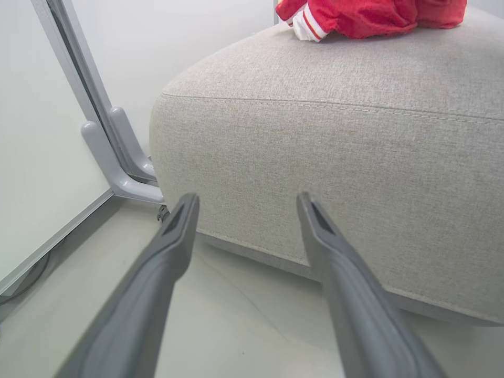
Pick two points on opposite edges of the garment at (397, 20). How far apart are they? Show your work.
Real size ≈ 23.5 cm
Edge pixels: (283, 20), (462, 20)
Apparent size = 462 - 283 = 179 px
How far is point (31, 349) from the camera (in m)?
0.401
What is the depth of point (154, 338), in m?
0.063
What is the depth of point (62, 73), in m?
0.470
